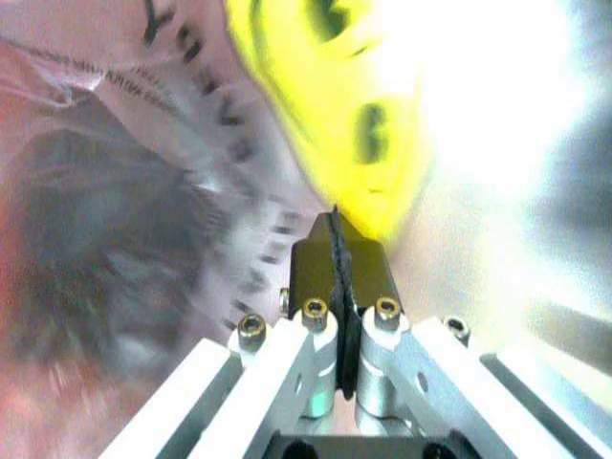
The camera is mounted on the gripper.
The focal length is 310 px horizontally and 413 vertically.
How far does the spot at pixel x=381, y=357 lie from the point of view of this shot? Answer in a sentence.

The range from the camera to the spot at pixel x=381, y=357 is 8.8 cm.

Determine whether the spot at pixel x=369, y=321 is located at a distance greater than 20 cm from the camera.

no

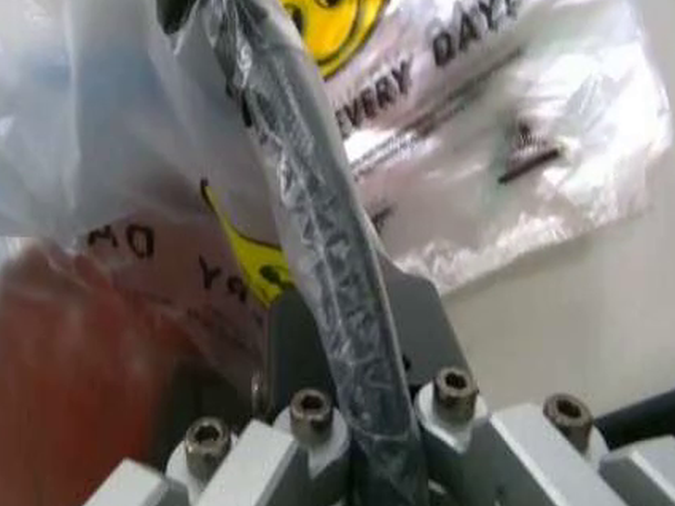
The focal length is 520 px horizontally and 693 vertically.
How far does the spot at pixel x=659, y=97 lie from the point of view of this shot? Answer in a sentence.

The range from the camera to the spot at pixel x=659, y=97 is 29.3 cm.

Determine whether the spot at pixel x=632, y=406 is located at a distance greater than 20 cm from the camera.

yes

